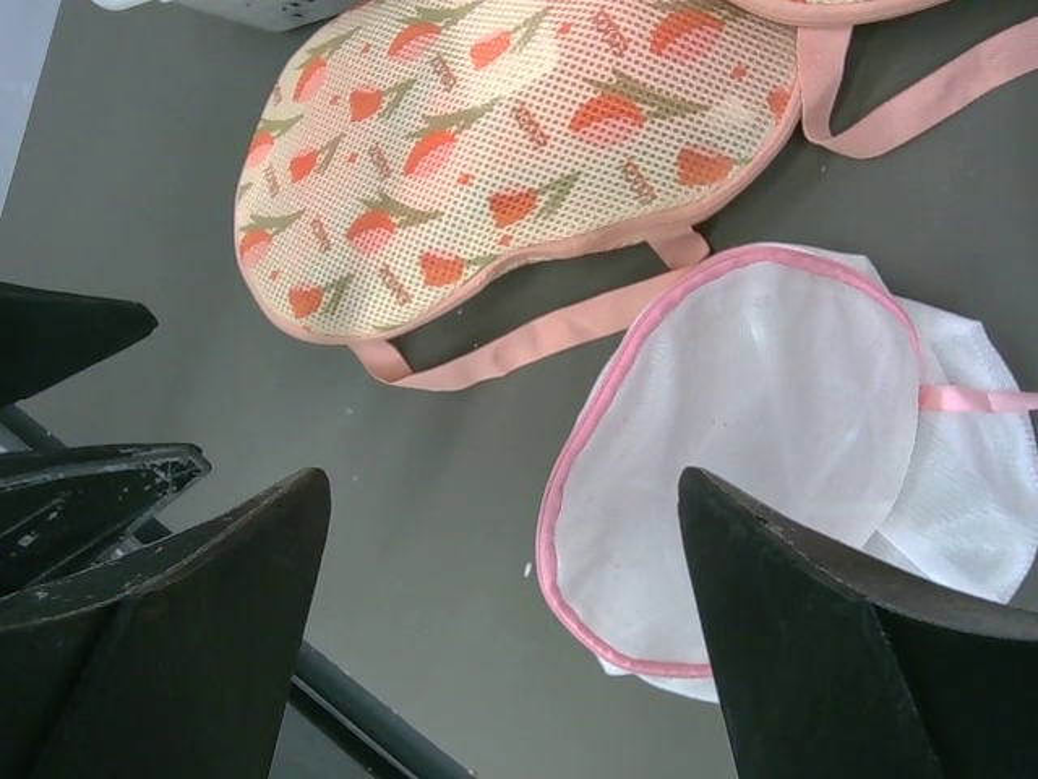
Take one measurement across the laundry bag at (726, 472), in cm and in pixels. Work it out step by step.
Real size ≈ 19.1 cm
Opposite edges: (537, 536), (1011, 377)
Apparent size = √((1011 − 537)² + (536 − 377)²) = 500 px
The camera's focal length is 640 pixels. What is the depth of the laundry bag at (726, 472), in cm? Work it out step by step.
Distance from the camera = focal length × real size / apparent size = 640 × 19.1 / 500 = 24.4 cm
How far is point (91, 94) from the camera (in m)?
0.486
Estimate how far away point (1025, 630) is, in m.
0.061
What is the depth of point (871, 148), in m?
0.266
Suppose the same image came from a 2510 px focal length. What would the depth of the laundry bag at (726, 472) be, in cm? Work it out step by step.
Distance from the camera = focal length × real size / apparent size = 2510 × 19.1 / 500 = 95.9 cm
